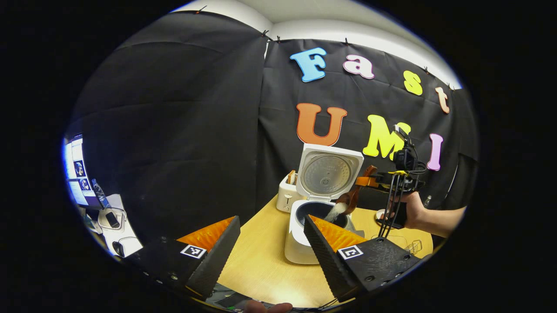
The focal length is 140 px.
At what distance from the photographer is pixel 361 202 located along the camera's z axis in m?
0.756

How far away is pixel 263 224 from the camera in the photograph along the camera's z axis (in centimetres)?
51.6

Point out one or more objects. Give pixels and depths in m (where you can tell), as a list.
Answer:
- wooden spoon [350,198]
- wooden table [261,261]: 0.325 m
- white rice cooker [300,237]: 0.291 m
- white toaster [287,191]: 0.590 m

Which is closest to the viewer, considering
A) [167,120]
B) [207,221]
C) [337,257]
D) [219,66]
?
[337,257]

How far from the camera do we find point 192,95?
481mm

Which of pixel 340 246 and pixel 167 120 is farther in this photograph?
pixel 167 120

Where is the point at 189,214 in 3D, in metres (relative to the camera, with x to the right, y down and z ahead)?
(-0.486, 0.337, 0.587)

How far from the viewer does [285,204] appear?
61.1 centimetres

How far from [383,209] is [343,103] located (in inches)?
30.23

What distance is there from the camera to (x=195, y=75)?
449 mm

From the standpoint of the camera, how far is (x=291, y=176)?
2.157 ft

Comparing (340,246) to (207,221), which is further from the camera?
(207,221)

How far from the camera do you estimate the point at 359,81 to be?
2.068 ft

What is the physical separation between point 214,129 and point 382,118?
961 mm

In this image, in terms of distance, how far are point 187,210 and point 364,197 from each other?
105.7 centimetres

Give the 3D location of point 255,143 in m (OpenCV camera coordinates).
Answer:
(-0.147, -0.116, 0.866)

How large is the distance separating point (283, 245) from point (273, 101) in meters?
0.878

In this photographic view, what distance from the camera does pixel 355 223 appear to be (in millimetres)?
542
